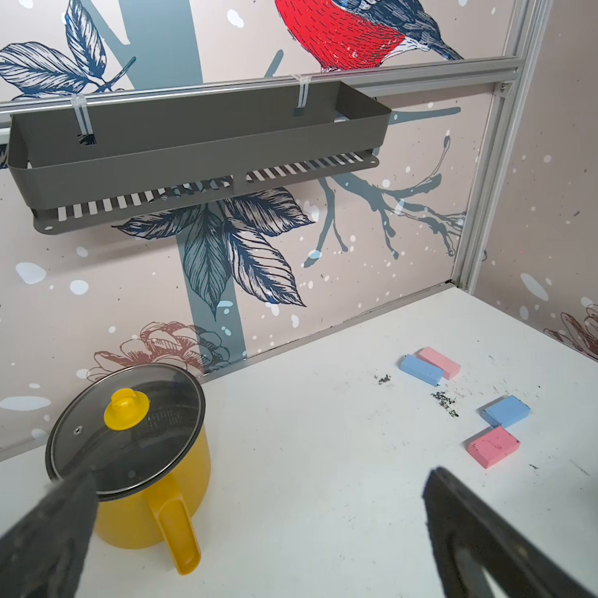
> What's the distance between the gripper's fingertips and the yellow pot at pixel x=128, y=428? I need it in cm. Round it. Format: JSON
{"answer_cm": 31}
